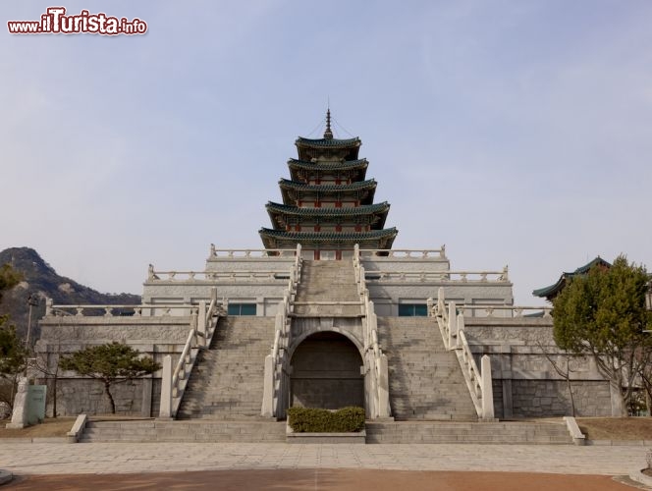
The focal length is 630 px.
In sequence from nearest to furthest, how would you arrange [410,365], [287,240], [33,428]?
[33,428]
[410,365]
[287,240]

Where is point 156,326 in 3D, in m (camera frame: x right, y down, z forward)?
(-7.69, 3.68, 28.72)

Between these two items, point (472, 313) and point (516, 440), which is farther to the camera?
point (472, 313)

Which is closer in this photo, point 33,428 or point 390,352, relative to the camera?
point 33,428

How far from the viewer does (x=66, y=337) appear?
28.2 meters

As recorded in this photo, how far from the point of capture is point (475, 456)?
15516 millimetres

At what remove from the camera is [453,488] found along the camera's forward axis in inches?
425

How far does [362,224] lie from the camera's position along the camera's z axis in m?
48.1

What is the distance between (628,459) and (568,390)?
1145 cm

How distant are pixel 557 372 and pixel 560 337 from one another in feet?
16.0

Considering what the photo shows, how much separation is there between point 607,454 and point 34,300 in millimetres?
31588

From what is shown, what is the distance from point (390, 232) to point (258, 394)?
2534cm

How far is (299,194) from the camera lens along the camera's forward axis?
50469 millimetres

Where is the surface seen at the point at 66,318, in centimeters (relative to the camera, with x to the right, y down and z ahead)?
(-1171, 330, 2853)

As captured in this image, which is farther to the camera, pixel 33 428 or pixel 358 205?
pixel 358 205

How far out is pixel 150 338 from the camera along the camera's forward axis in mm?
28516

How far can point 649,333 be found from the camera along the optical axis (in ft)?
67.7

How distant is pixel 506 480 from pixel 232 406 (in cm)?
1184

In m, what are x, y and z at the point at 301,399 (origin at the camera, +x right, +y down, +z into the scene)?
(-1.20, 7.67, 31.58)

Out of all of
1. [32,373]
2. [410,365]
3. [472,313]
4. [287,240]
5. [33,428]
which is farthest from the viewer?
[287,240]

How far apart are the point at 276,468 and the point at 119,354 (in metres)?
11.8

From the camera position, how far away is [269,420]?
20.4 m

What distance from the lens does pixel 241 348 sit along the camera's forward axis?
2527 centimetres
